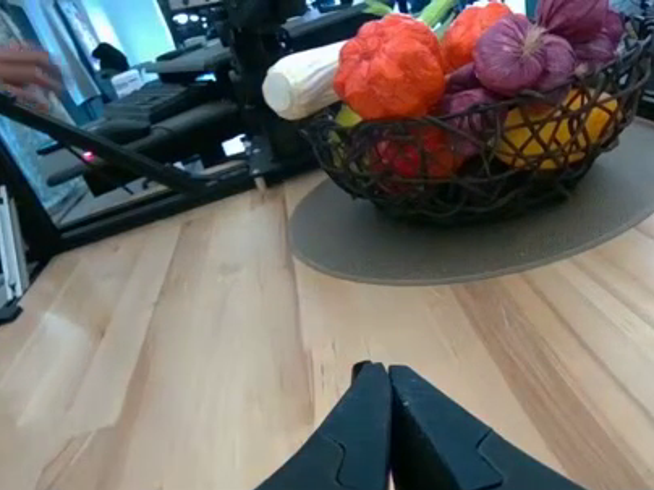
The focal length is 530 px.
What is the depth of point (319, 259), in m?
0.48
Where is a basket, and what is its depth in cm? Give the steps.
Location: (441, 175)
Edge pixels: (341, 185), (639, 98)
Apparent span = √((639 - 341)² + (185 - 98)²) = 310 px
Physical span ≈ 24.2 cm
Depth = focal length × physical span / apparent span = 530 × 24.2 / 310 = 41.4 cm
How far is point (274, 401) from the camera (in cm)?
33.7
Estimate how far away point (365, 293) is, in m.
0.41
